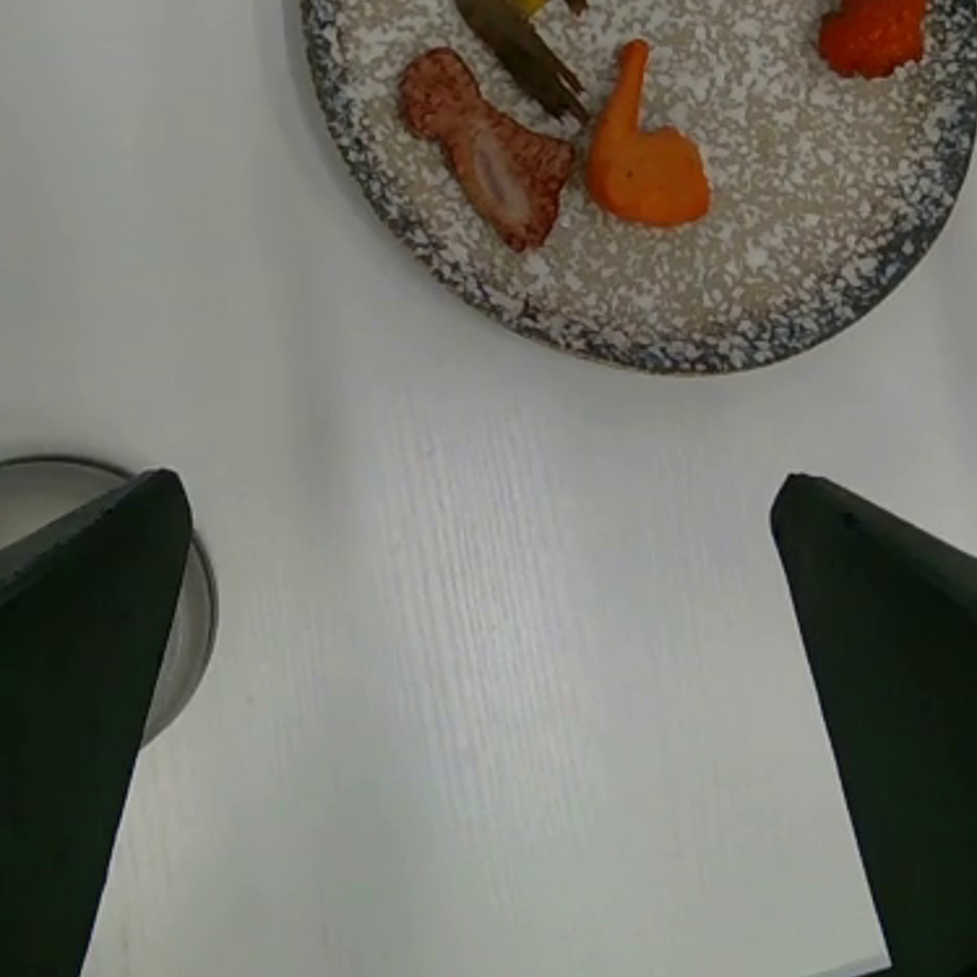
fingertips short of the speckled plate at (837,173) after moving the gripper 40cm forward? No.
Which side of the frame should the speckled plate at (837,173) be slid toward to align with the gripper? Left.
